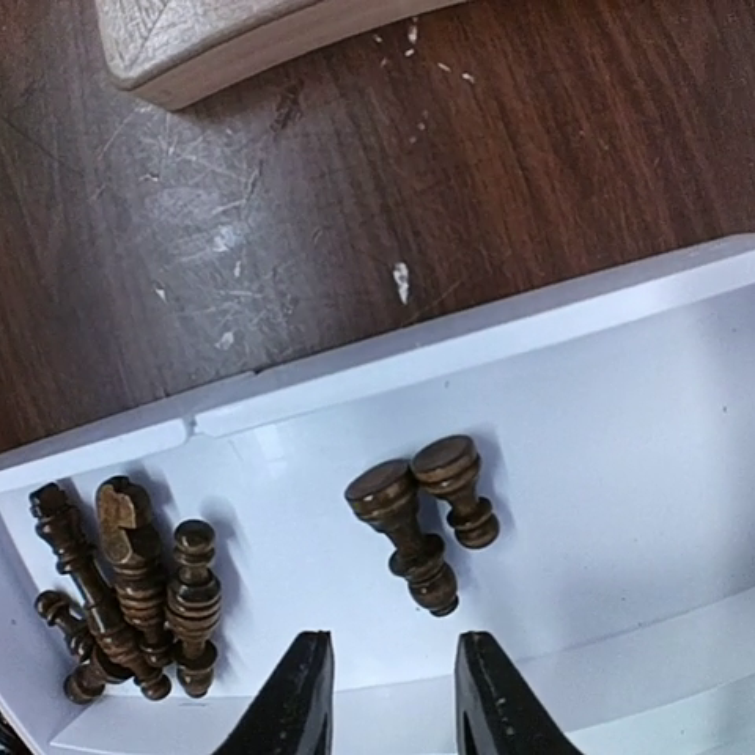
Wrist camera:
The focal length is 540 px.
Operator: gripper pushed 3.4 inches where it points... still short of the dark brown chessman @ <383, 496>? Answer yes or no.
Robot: no
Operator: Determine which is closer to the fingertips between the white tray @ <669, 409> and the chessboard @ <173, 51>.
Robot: the white tray
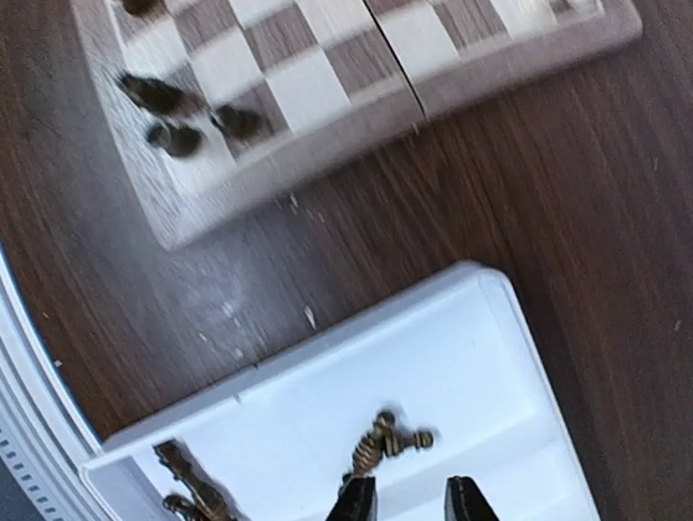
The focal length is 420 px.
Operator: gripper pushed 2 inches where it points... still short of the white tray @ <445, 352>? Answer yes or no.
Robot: yes
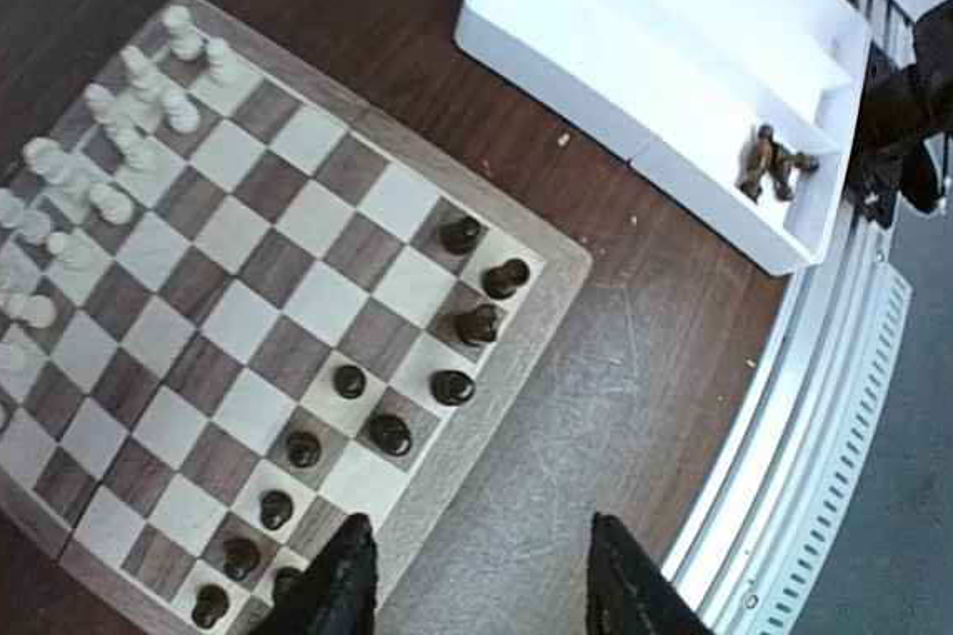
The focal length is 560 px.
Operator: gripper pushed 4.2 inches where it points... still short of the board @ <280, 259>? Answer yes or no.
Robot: yes
